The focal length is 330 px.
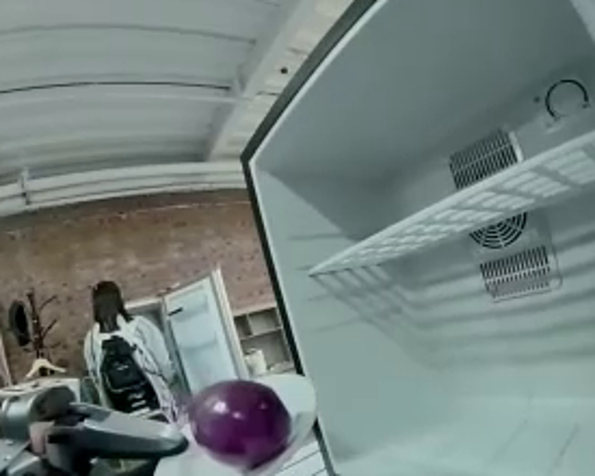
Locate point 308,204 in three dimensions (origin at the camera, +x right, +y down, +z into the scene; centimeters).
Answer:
(1.4, -4.6, 45.6)

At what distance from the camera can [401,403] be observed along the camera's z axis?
1.350ft

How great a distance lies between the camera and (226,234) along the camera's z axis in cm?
334.1

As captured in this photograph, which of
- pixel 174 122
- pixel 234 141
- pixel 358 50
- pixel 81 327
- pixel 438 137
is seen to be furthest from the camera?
pixel 234 141

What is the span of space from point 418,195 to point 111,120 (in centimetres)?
278.6

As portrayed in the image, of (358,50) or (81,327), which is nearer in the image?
(358,50)

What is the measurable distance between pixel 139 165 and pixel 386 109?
3.145 meters

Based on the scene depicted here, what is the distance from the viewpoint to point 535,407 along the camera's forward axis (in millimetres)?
300

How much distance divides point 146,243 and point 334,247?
9.378 ft

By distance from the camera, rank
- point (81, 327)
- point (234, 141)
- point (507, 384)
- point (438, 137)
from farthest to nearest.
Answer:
point (234, 141), point (81, 327), point (438, 137), point (507, 384)

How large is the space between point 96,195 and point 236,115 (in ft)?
4.334

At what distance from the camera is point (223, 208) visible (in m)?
3.435

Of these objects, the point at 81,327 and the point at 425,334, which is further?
the point at 81,327

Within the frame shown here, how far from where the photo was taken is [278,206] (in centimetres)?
43.7

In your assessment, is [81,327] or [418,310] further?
[81,327]

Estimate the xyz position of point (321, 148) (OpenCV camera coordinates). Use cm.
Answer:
(2.8, -11.4, 42.5)

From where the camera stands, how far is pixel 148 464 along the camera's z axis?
0.204 meters

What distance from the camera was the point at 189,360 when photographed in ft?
6.804

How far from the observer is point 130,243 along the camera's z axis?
9.432 ft

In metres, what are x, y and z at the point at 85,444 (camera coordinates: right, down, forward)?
(-0.166, 0.141, 0.196)

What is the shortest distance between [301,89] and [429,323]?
1.178 feet

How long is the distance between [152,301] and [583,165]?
265.4cm

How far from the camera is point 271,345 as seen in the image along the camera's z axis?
9.999 feet
